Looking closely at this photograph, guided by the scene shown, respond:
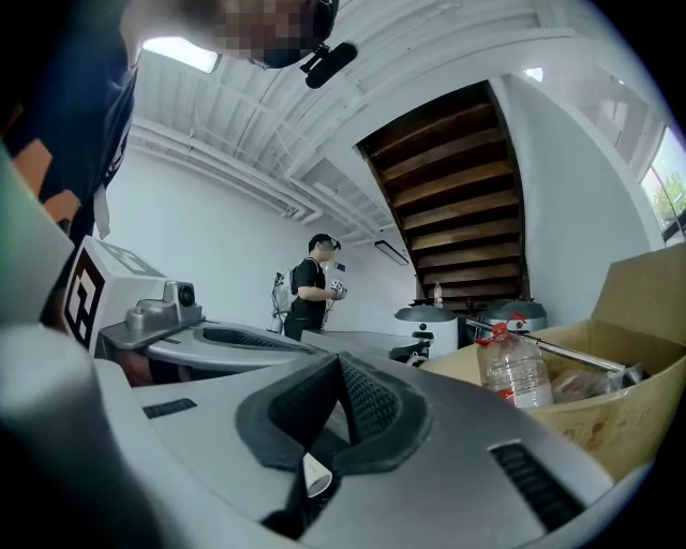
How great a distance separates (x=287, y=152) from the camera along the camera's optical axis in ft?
5.086

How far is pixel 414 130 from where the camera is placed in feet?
3.403

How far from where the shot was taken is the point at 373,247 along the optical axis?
11.913ft

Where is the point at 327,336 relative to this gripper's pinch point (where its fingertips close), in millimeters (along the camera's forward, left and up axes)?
(617, 60, -250)

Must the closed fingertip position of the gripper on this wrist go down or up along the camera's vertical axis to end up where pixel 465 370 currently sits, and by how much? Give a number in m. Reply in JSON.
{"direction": "down", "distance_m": 0.234}

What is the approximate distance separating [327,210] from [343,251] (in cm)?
89.4

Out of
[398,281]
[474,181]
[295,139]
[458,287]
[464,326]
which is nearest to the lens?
[474,181]

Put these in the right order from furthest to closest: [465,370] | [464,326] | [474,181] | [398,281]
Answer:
[398,281], [464,326], [474,181], [465,370]

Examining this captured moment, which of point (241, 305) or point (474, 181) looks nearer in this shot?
point (474, 181)

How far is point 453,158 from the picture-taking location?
3.410 ft

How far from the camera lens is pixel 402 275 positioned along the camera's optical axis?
439.4 cm

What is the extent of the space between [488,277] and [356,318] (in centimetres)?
219.7

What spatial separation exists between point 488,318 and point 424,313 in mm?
479

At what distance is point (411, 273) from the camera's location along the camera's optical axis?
15.550 ft

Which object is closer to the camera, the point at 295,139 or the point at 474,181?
the point at 474,181

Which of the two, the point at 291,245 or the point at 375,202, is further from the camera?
the point at 291,245

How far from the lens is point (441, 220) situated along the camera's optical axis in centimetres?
142.7

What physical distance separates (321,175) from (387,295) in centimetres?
293.5

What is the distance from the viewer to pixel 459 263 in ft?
5.293

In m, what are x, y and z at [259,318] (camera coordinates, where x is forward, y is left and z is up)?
(1.839, 1.016, -0.590)

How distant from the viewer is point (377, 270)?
11.904 feet

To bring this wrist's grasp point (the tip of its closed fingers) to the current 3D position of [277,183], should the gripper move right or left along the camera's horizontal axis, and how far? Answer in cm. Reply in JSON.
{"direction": "left", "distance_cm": 72.9}

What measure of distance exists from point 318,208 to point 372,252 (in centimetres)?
185.1

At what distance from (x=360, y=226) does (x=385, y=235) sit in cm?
74.1

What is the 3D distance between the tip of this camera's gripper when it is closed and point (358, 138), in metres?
1.598

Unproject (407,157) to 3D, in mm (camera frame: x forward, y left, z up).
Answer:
(1283, -626, 1087)

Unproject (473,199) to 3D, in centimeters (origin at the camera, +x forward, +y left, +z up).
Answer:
(120.7, -124.4, 67.8)
